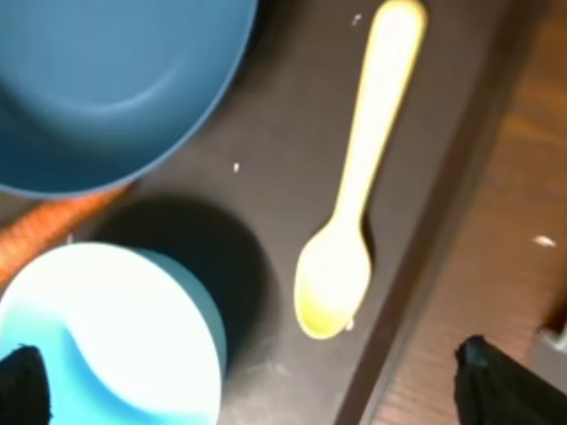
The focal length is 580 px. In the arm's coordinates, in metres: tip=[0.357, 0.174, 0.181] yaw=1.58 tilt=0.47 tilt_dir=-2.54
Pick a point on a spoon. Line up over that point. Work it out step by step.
Spoon: pixel (335, 264)
Spot straight below the gripper: (350, 242)
Gap right in the image: about -0.006 m
Gap up in the image: about -0.011 m
Image right, in the arm's axes = (cos(yaw), sin(yaw)) = (cos(1.58), sin(1.58)) = (-0.009, 1.000)
Image up, in the arm's axes = (-sin(yaw), cos(yaw)) = (-1.000, -0.009)
Move = gap right * image right + gap up * image up = -0.006 * (-0.009, 1.000) + (-0.011) * (-1.000, -0.009) = (0.011, -0.006) m
Goal = tip + move = (0.357, 0.174) + (0.011, -0.006) = (0.368, 0.168) m
Length of the move = sqrt(0.011^2 + (-0.006)^2) = 0.013 m
Lined up before moving (within 0.02 m)? 0.013 < 0.02, so yes
